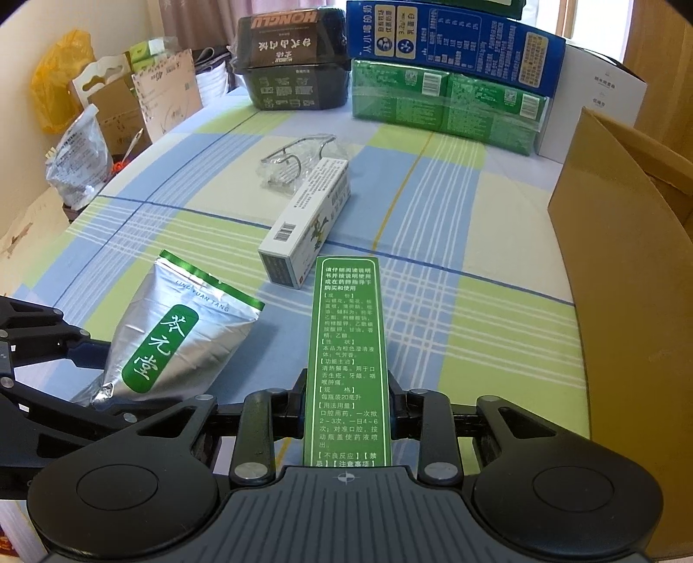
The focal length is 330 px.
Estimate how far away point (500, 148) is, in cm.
37.1
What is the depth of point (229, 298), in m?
0.167
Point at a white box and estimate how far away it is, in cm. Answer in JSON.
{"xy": [289, 249], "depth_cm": 22.2}
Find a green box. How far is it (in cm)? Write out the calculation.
Position in the image: (347, 392)
Endpoints: (308, 361), (386, 361)
Size in pixels = 386 − 308 = 78 px
True size ≈ 2.5 cm
Depth = focal length × true size / size in pixels = 330 × 2.5 / 78 = 10.6 cm
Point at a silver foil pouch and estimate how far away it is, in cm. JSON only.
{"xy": [184, 323], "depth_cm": 15.5}
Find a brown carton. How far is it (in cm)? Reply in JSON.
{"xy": [610, 260], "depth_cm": 16.7}
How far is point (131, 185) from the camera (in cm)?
36.0
